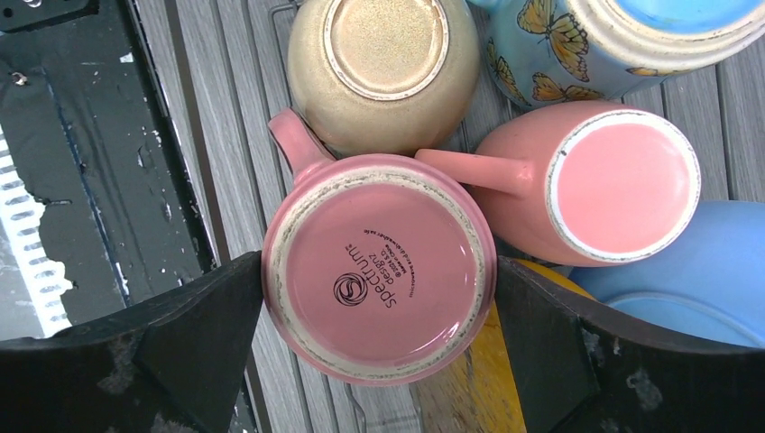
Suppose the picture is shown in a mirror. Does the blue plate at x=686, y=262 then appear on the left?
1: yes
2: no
1

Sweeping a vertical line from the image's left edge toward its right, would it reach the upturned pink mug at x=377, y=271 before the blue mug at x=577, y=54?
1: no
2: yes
2

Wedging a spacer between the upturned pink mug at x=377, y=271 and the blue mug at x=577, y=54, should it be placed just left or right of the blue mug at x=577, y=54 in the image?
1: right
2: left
2

